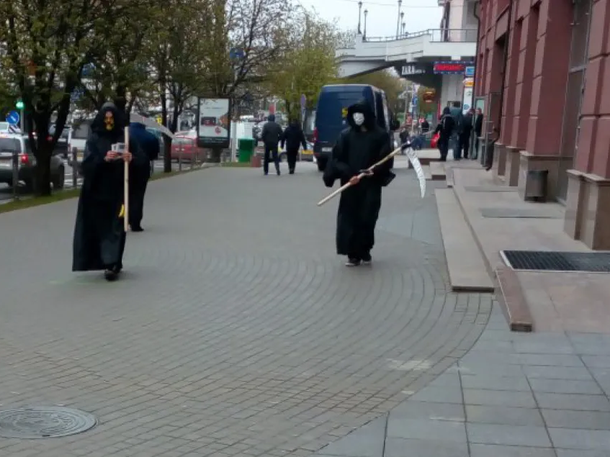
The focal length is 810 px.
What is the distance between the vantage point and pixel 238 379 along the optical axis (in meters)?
5.51

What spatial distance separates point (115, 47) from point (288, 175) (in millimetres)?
7727

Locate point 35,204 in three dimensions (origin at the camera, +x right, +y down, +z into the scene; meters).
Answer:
(-5.33, -0.47, 15.71)

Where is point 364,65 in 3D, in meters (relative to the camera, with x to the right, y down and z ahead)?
(4.73, -12.95, 64.87)

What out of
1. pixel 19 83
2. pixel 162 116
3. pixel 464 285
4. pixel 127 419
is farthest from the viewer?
pixel 162 116

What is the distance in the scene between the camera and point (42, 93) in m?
16.6

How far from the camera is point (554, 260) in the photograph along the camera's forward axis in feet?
29.0

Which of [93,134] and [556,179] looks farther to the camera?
[556,179]

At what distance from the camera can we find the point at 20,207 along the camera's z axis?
49.7 ft

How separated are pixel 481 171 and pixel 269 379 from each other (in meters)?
16.1

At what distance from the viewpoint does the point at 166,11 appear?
18492 millimetres

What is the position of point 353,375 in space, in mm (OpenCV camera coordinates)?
(332, 1018, 5643)

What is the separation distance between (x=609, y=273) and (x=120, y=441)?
18.2 ft

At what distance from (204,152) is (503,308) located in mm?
27950

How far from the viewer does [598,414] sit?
4.94 meters

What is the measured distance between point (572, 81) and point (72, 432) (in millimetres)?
11457

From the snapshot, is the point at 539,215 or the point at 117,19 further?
the point at 117,19

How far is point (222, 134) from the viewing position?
32.8 meters

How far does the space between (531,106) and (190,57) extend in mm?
13107

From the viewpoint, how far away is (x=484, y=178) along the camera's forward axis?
735 inches

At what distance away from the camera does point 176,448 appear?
4.35 m

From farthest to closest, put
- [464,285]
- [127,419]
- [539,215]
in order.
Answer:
1. [539,215]
2. [464,285]
3. [127,419]
